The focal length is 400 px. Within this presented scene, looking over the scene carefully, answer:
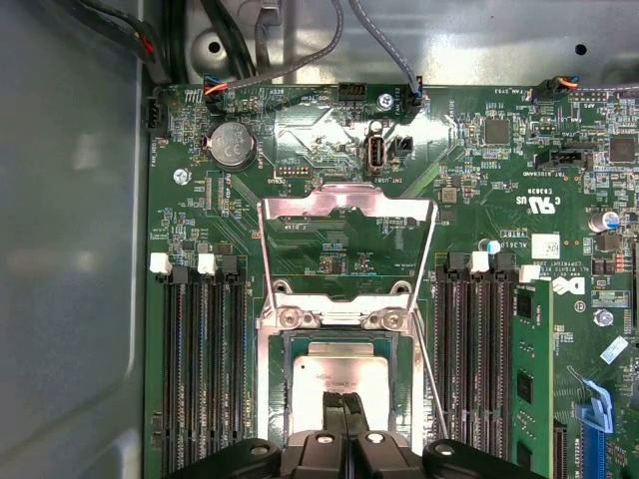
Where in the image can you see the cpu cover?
[348,212]

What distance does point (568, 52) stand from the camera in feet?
0.64

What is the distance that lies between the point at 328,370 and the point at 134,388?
0.09 m

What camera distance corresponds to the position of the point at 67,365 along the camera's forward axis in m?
0.13

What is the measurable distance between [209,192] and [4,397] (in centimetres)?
10.7

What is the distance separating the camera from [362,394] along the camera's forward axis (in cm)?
17.0

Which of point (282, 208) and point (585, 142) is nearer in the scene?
point (282, 208)

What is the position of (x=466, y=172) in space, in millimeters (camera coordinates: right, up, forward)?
(68, 33, 182)

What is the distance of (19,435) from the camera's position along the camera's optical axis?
0.11 m

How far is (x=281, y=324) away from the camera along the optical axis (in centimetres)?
17.6

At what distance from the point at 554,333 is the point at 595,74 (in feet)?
0.43

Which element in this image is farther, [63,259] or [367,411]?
[367,411]

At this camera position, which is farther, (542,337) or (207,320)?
(207,320)

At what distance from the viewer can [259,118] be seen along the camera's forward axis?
0.18 metres

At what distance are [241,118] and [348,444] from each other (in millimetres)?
144

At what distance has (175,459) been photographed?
17.9 cm

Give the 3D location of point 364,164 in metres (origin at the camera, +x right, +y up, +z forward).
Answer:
(0.021, 0.037, 0.183)

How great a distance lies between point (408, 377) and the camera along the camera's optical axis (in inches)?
7.00
